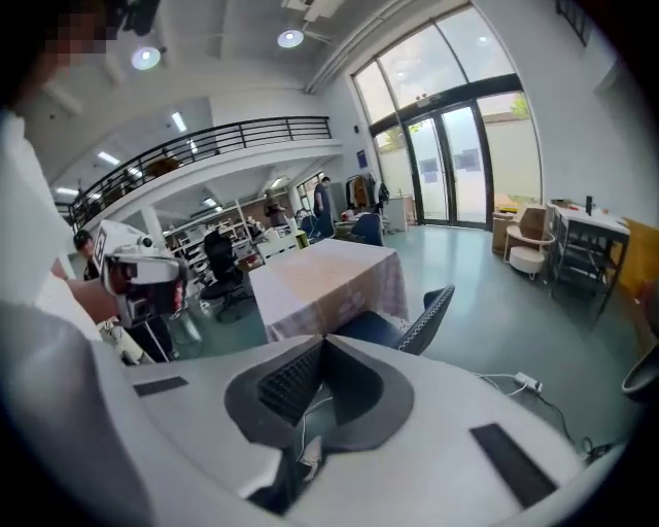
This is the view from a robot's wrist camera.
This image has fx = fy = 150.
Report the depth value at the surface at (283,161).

345 cm

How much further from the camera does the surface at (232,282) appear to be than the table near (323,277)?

116 cm

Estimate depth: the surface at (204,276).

322 cm

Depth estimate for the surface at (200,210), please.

513 cm

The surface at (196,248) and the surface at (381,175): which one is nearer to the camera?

the surface at (196,248)

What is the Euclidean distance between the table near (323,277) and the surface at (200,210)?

716 cm

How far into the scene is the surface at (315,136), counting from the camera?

397 cm

